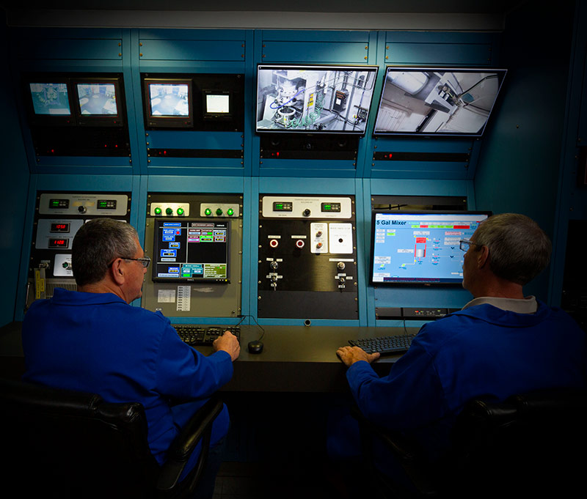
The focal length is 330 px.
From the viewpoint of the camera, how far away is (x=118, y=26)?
1941mm

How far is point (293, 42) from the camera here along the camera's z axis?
6.33ft

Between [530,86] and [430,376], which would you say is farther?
[530,86]

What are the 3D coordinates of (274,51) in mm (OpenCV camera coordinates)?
(-111, -1170, 1934)

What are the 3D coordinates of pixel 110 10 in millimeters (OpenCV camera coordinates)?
(-1083, -1415, 1937)

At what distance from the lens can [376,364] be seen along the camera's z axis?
143 centimetres

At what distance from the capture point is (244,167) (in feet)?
6.84

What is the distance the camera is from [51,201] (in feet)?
6.70

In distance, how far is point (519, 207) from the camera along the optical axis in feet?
5.78

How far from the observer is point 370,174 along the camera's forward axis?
212cm

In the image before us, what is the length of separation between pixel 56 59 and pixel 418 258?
96.4 inches

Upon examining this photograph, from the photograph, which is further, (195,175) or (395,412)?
(195,175)

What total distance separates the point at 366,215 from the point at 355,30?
110cm

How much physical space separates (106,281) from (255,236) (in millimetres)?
1000

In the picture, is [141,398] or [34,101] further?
[34,101]

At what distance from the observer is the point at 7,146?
1906 millimetres

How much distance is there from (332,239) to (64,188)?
67.2 inches

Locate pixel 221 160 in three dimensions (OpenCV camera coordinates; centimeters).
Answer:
(-46, -57, 208)

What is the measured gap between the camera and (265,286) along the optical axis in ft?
6.44

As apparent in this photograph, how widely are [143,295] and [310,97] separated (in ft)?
5.00

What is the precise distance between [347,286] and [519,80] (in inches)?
58.5
